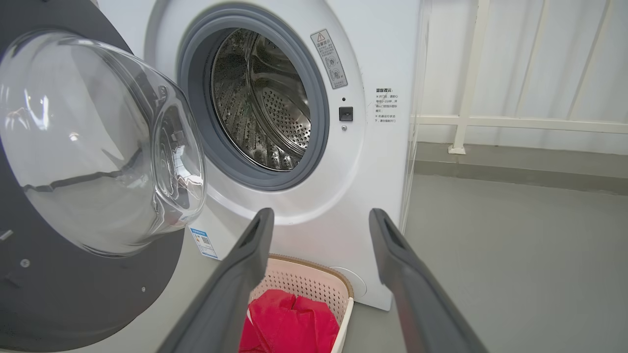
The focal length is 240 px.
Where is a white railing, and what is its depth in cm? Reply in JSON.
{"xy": [463, 120], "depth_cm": 94.9}
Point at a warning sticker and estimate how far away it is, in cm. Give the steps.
Position in the image: (321, 38)
Endpoints: (318, 32), (342, 87)
Span in the image = √((342 − 318)² + (87 − 32)²) = 60 px
Real span ≈ 8.1 cm
Distance from the camera = focal length × real span / span in the image = 240 × 8.1 / 60 = 32.4 cm
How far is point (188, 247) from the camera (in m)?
0.80
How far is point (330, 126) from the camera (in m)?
0.39
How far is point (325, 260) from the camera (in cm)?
51.0
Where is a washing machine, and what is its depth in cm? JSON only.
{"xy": [324, 120], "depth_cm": 38.7}
